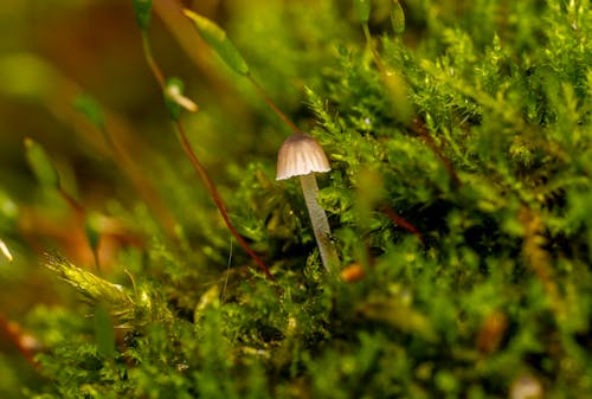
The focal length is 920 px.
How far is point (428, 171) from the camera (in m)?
0.053
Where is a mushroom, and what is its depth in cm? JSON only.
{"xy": [306, 168], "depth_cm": 5.3}
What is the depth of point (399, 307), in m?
0.047
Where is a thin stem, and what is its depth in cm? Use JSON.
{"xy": [199, 165], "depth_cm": 5.7}
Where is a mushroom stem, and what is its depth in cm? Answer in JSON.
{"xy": [319, 223], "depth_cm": 5.5}
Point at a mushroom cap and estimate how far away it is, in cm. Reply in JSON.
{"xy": [301, 156], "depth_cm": 5.3}
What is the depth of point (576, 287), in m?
0.047
